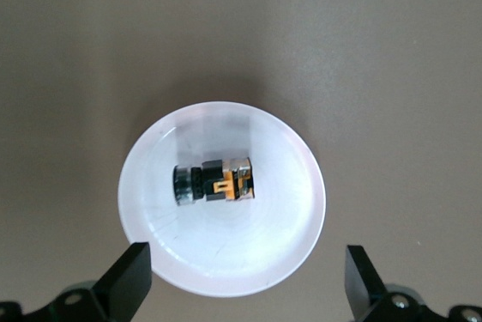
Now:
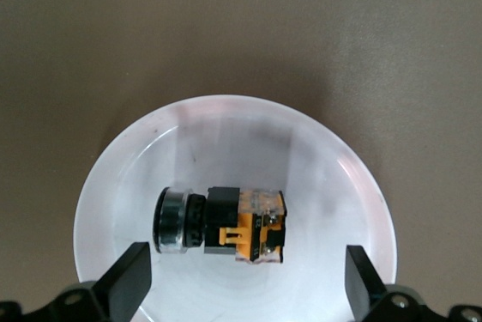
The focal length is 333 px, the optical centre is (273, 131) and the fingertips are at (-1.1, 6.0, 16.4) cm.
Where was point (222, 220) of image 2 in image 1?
[214, 178]
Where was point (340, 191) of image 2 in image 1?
[284, 150]
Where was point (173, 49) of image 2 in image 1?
[163, 77]
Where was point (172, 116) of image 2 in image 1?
[171, 121]
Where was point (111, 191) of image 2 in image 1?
[139, 175]
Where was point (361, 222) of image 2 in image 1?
[300, 167]
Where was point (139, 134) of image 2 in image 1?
[151, 136]
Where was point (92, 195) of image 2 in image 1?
[127, 180]
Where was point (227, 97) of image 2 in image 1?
[204, 104]
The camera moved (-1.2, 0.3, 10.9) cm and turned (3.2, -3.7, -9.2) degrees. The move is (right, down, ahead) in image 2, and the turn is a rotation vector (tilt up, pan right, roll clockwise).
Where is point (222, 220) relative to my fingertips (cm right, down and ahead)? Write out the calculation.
Same point in image 1: (214, 178)
Lens distortion: small
Without the rotation = (214, 178) rotated by (-3.2, 3.7, 9.2) degrees = (227, 188)
Shift in y = 188 - 220 = -32 px
Pixels from centre = 188 - 131 = 57 px
Depth = (focal length * move down - pixels from centre * move ahead) / shift = (333 * 0.3 - 57 * 10.9) / (-32) = (99.9 - 621.3) / (-32) = -521.4 / (-32) = 16.3 cm
Right of the camera = (x - centre x) * depth / focal length = (222 - 273) * 16.3 / 333 = -2.5 cm
Down from the camera = (y - centre y) * depth / focal length = (220 - 131) * 16.3 / 333 = 4.4 cm
Offset = (right, down, depth) - fingertips = (-2.5, 4.4, 16.3) - (-1.1, 6.0, 16.4) = (-1.4, -1.6, -0.1) cm
If I closed now, would that point be between the fingertips? maybe
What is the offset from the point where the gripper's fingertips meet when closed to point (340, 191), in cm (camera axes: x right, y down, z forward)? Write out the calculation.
Same point in image 1: (284, 150)
Lens distortion: small
Without the rotation = (284, 150) rotated by (-3.2, 3.7, 9.2) degrees = (301, 172)
Shift in x = 301 - 340 = -39 px
Pixels from centre = 301 - 273 = 28 px
Depth = (focal length * move right - pixels from centre * move ahead) / shift = (333 * (-1.2) - 28 * 10.9) / (-39) = (-399.6 - 305.2) / (-39) = -704.8 / (-39) = 18.1 cm
Right of the camera = (x - centre x) * depth / focal length = (340 - 273) * 18.1 / 333 = 3.6 cm
Down from the camera = (y - centre y) * depth / focal length = (191 - 131) * 18.1 / 333 = 3.3 cm
Offset = (right, down, depth) - fingertips = (3.6, 3.3, 18.1) - (-1.1, 6.0, 16.4) = (4.7, -2.7, 1.7) cm
If I closed now, would that point be between the fingertips? no
